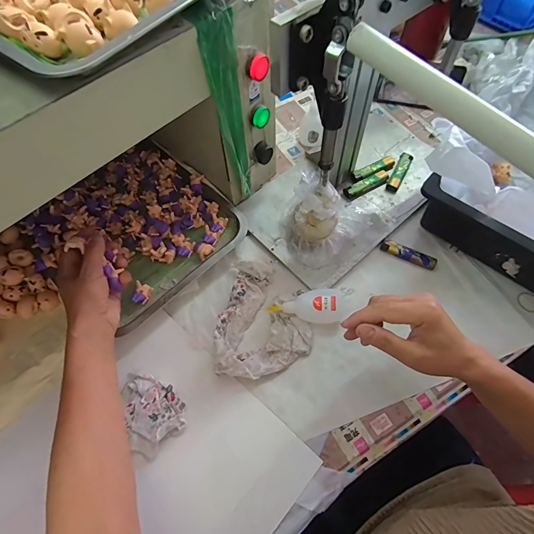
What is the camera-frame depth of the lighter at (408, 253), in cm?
50.2
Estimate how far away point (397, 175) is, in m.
0.561
